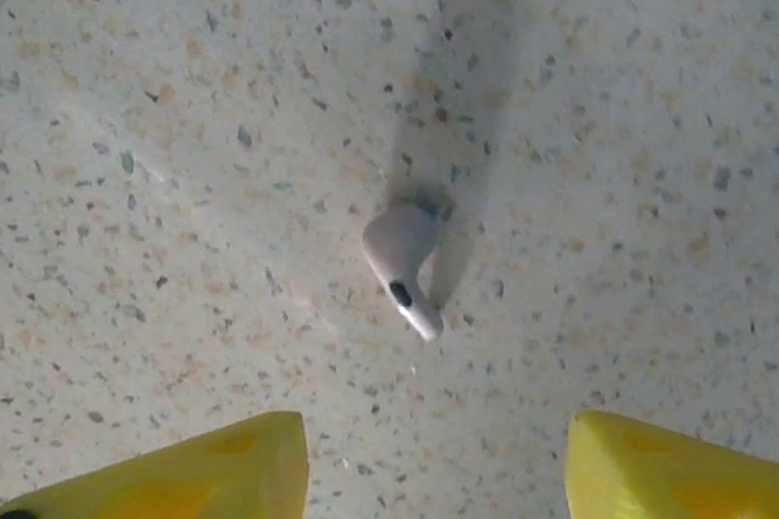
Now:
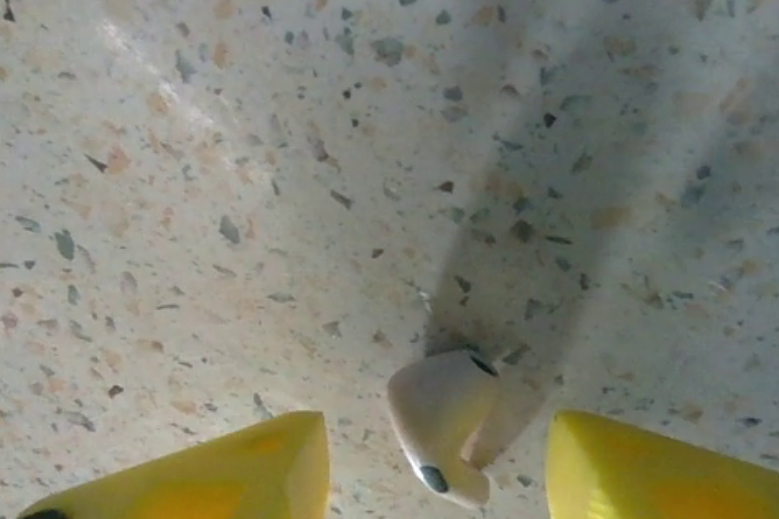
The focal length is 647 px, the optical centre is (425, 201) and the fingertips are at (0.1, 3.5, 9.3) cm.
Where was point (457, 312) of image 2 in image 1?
[404, 181]
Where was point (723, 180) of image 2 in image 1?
[563, 64]
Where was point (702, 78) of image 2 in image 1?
out of view
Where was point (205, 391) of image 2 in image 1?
[229, 272]
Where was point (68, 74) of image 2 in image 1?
[133, 33]
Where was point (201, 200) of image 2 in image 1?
[224, 115]
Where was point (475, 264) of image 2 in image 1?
[412, 143]
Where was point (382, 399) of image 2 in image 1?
[359, 261]
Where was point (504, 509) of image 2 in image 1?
[457, 348]
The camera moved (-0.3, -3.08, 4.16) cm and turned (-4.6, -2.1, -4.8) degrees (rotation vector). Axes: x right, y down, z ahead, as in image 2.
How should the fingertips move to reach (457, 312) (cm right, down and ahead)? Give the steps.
Same point in image 1: (404, 181)
Lens distortion: small
With the camera's turn undone = (404, 181) rotated by (4.6, 2.1, 4.8) degrees = (432, 128)
Parallax in y = 128 - 312 = -184 px
Pixels from centre = 128 - 201 = -73 px
Depth = (focal length * move down - pixels from centre * move ahead) / parallax = (647 * (-3.08) - (-73) * 4.16) / (-184) = (-1992.76 - (-303.68)) / (-184) = -1689.08 / (-184) = 9.2 cm
Right of the camera = (x - centre x) * depth / focal length = (457 - 425) * 9.2 / 647 = 0.5 cm
Down from the camera = (y - centre y) * depth / focal length = (312 - 201) * 9.2 / 647 = 1.6 cm
Offset = (right, down, depth) - fingertips = (0.5, 1.6, 9.2) - (0.1, 3.5, 9.3) = (0.4, -1.9, -0.1) cm
Is that point where the fingertips would close? maybe
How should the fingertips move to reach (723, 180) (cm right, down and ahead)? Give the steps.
Same point in image 1: (563, 64)
Lens distortion: small
With the camera's turn undone = (563, 64) rotated by (4.6, 2.1, 4.8) degrees = (605, 21)
Parallax in y = 21 - 180 = -159 px
Pixels from centre = 21 - 201 = -180 px
Depth = (focal length * move down - pixels from centre * move ahead) / parallax = (647 * (-3.08) - (-180) * 4.16) / (-159) = (-1992.76 - (-748.8)) / (-159) = -1243.96 / (-159) = 7.8 cm
Right of the camera = (x - centre x) * depth / focal length = (723 - 425) * 7.8 / 647 = 3.6 cm
Down from the camera = (y - centre y) * depth / focal length = (180 - 201) * 7.8 / 647 = -0.3 cm
Offset = (right, down, depth) - fingertips = (3.6, -0.3, 7.8) - (0.1, 3.5, 9.3) = (3.5, -3.8, -1.5) cm
Is that point where the fingertips would close? no
